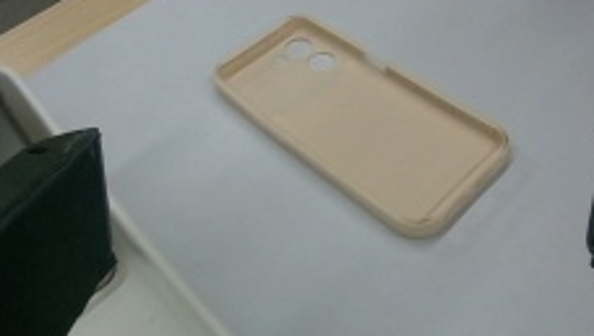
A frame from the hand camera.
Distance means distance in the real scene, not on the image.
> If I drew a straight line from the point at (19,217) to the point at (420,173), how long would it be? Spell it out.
Twenty-four centimetres.
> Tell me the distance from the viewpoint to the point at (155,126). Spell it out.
Thirty-three centimetres.
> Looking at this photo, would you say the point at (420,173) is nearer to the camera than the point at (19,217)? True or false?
False.
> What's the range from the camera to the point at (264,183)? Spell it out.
Thirty centimetres.
